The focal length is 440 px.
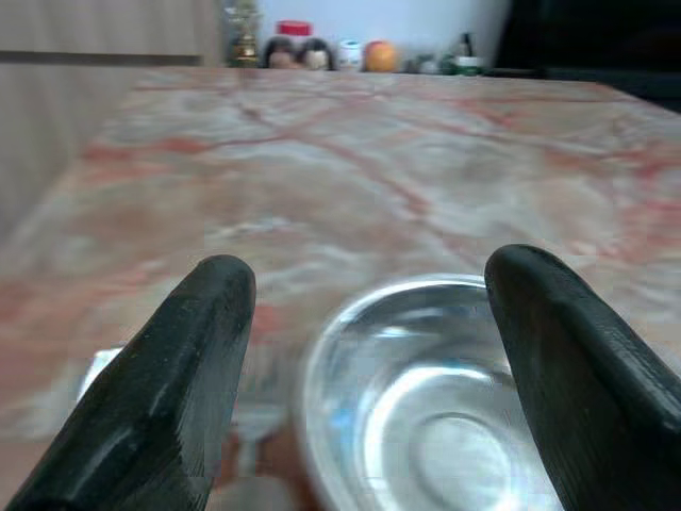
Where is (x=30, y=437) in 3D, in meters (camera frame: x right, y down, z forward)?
(-0.131, 0.076, 0.178)

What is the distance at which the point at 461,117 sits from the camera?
57.8 centimetres

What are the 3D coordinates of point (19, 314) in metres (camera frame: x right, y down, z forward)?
(-0.178, 0.033, 0.233)

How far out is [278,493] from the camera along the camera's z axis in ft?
0.54

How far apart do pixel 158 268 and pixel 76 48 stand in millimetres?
734

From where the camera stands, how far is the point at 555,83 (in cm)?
83.8

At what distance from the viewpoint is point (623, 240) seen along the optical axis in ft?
1.11

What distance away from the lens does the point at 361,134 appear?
493 millimetres

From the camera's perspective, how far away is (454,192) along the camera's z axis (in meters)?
0.39

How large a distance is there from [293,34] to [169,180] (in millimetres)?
912

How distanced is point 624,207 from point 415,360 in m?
0.30

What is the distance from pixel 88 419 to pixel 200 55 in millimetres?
888

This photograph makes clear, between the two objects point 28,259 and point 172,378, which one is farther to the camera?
point 28,259

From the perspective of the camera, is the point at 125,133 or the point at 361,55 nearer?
the point at 125,133

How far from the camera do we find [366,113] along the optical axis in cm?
56.2

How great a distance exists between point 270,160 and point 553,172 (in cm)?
28.9

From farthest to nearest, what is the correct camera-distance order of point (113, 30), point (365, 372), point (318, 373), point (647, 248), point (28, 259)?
point (113, 30), point (647, 248), point (28, 259), point (365, 372), point (318, 373)

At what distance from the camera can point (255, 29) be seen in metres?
1.17

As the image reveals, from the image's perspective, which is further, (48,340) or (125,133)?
(125,133)

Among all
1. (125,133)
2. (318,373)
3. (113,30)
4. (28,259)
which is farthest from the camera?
(113,30)

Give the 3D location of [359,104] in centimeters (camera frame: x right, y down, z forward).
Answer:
(2.0, -20.6, 59.2)

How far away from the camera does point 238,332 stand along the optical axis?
9.0cm
